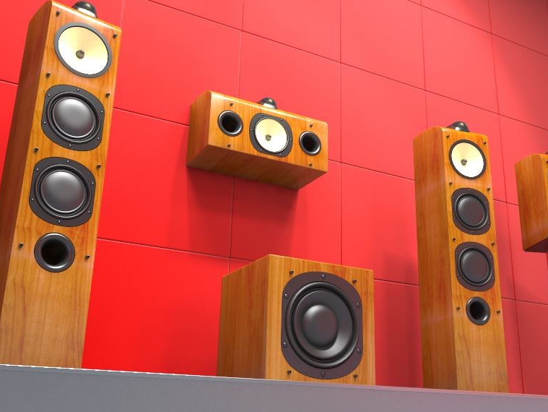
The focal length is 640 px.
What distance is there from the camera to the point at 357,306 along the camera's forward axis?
1893 millimetres

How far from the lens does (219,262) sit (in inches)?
94.7

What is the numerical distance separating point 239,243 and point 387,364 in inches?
31.6

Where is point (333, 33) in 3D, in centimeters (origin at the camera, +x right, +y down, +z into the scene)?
(28, -80, 300)

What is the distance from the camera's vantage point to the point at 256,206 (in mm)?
2546

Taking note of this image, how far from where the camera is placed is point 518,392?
2.90m

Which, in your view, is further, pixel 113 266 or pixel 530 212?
pixel 530 212

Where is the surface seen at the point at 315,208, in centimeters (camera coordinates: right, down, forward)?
(17, 1, 267)

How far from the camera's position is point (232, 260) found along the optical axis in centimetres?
243

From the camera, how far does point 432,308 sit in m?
2.33

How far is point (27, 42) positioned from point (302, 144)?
3.32 feet

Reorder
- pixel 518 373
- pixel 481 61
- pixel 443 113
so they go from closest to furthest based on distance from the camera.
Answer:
1. pixel 518 373
2. pixel 443 113
3. pixel 481 61

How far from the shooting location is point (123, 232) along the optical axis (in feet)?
7.45

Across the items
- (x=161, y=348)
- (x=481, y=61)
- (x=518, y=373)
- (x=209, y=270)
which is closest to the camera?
(x=161, y=348)

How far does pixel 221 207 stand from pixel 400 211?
2.88 ft

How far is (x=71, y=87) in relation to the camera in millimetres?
1744

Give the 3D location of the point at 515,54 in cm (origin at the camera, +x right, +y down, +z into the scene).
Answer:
(137, -86, 360)

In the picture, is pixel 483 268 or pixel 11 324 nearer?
pixel 11 324

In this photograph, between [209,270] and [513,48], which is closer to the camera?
[209,270]

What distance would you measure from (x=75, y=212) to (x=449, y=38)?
2404 millimetres

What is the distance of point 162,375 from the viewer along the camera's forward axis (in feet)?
4.59

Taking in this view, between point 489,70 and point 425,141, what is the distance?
1.18 metres

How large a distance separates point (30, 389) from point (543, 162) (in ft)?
7.12
